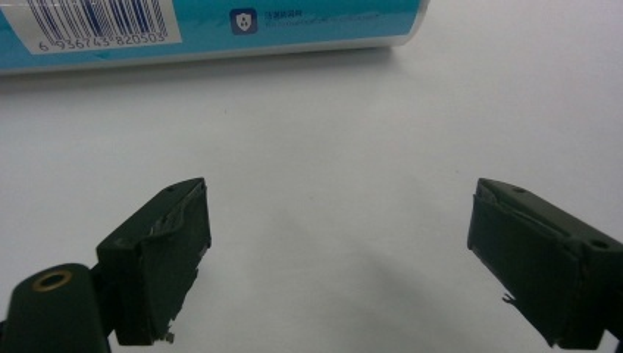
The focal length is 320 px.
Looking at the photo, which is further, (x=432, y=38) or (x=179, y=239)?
(x=432, y=38)

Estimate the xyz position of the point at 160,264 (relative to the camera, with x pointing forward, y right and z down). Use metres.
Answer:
(0.067, -0.032, 0.018)

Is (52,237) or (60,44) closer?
(52,237)

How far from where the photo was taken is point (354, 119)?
0.163 m

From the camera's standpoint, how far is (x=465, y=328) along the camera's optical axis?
0.383 ft

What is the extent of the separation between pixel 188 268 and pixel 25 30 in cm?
12.8

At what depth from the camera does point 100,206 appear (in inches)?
4.78

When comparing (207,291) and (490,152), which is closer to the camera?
(207,291)

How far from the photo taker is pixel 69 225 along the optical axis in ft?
0.382

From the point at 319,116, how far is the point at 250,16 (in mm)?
56

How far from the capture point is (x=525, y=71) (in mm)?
207

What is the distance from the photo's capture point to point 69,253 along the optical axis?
0.111m

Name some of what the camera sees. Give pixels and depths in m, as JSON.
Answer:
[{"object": "tube", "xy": [204, 25], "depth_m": 0.145}]

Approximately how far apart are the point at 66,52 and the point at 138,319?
13.3cm

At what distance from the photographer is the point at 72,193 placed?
12.3 centimetres

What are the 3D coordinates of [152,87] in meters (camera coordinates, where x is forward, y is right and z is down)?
(0.156, -0.078, -0.044)

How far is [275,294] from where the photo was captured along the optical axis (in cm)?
11.4
